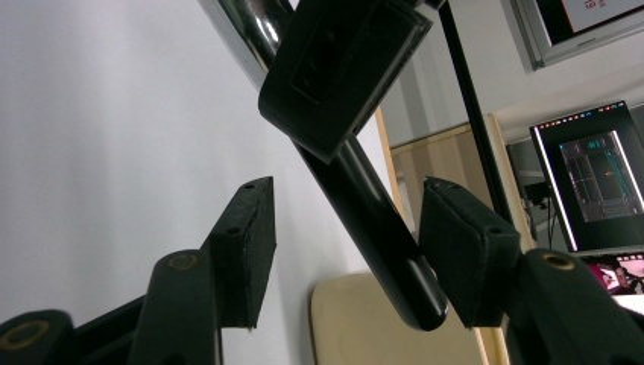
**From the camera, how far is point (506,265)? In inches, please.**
2.7

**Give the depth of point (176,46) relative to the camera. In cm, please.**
19.8

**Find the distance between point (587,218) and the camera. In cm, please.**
139.0

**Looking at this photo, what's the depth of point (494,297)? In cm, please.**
7.2

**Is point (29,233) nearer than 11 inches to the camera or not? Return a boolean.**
true

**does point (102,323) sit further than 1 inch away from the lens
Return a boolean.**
true

